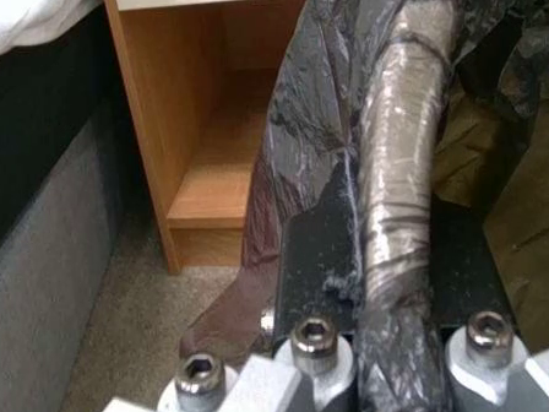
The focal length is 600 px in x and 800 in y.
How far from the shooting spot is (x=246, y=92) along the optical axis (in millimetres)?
914

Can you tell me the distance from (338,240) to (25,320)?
1.764 ft

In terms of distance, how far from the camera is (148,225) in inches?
33.24

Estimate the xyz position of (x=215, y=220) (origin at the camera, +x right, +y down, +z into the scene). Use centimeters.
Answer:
(-7.1, 1.2, 74.0)

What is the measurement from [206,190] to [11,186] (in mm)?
260

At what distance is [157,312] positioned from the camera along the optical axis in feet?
2.451

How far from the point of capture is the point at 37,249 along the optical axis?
617 millimetres

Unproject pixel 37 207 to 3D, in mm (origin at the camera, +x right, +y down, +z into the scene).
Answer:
(-235, 0, 614)

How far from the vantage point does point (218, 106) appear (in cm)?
90.0

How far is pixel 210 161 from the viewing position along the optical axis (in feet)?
2.658

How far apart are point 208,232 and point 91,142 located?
162mm

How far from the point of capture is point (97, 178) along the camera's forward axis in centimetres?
75.4

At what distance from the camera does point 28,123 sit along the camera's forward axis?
1.906 ft

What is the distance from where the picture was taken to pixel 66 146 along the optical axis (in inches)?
25.98

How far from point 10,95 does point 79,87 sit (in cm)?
12.1

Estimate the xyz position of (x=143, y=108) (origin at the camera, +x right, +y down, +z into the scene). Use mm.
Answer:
(-148, -84, 691)
